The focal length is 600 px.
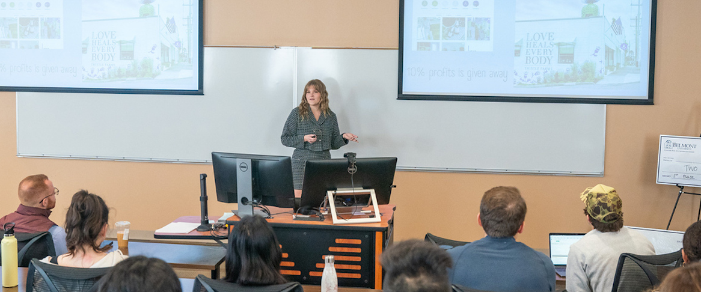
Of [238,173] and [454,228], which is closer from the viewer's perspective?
[238,173]

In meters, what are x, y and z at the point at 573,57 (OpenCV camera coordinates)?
(1.80, -0.71, 4.90)

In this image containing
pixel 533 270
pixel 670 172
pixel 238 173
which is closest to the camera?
pixel 533 270

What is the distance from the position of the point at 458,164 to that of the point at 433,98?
0.59 metres

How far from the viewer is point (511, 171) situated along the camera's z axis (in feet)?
16.6

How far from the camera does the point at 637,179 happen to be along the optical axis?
16.4 ft

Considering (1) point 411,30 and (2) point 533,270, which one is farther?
(1) point 411,30

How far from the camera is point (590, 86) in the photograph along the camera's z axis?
4.93 metres

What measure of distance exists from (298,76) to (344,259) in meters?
2.40

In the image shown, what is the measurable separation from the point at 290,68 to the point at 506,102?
1827 millimetres

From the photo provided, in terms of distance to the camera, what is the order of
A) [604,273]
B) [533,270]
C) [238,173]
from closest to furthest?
[533,270]
[604,273]
[238,173]

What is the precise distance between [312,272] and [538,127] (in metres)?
2.70

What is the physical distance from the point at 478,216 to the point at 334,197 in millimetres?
1080

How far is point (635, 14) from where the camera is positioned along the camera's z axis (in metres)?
4.86

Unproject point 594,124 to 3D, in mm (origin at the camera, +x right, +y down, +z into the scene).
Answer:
(1988, -174, 4948)

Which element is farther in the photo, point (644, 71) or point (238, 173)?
point (644, 71)

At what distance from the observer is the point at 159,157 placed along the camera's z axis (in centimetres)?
536

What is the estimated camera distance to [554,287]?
2.21 meters

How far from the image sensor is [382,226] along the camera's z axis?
9.97 feet

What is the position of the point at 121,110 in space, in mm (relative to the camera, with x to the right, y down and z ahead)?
(-2052, -320, 5352)

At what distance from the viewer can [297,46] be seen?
511cm

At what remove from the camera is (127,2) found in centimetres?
523

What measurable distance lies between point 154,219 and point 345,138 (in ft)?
6.40
